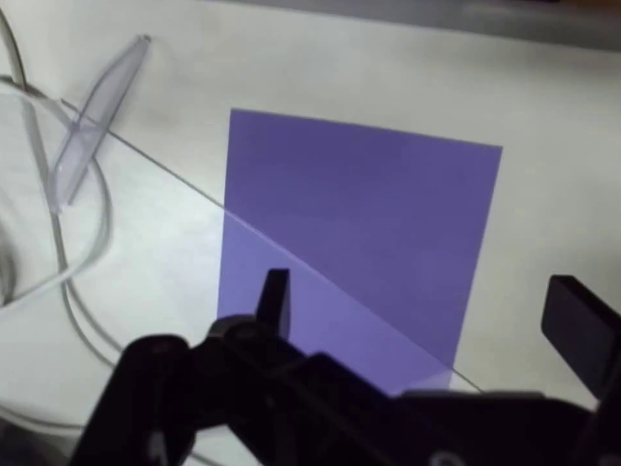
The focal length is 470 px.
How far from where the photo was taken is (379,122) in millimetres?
457

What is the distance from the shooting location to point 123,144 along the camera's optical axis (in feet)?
1.631

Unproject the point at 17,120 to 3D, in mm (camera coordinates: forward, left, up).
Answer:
(505, 302, 117)

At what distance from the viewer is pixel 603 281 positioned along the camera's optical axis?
45.9 centimetres

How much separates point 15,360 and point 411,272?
0.477 m

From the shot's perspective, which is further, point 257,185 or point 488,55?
point 257,185

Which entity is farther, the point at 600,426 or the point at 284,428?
the point at 284,428

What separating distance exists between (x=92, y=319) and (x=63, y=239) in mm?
96

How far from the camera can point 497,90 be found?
0.435 metres

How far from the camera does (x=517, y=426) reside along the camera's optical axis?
3.39 inches

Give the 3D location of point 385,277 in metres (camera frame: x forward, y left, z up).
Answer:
(0.490, -0.078, -0.046)

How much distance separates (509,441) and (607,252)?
17.72 inches

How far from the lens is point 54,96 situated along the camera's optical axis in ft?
1.629

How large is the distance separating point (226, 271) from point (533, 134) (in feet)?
1.108

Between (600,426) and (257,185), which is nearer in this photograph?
(600,426)

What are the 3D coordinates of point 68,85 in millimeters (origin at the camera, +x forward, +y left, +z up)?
(491, 244, 149)

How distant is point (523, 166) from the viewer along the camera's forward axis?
44.7 centimetres

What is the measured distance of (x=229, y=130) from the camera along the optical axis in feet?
1.572

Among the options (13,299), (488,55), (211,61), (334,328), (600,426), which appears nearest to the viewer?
(600,426)

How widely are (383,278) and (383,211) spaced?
7.1cm

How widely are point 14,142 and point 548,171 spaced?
0.542 metres

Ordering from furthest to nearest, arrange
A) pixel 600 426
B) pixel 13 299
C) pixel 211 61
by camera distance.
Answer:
pixel 13 299 → pixel 211 61 → pixel 600 426

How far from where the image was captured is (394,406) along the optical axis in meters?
0.083
